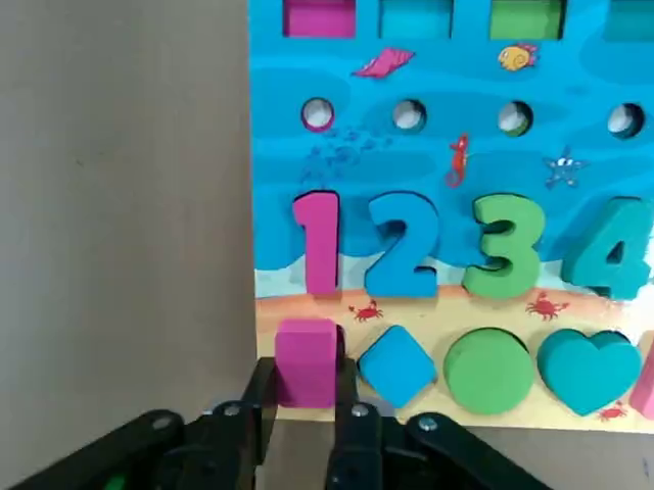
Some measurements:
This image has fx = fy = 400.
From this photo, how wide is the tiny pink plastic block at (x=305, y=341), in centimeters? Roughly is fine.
2 centimeters
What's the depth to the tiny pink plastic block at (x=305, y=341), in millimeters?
146 millimeters
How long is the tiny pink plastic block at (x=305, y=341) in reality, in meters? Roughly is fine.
0.03 meters
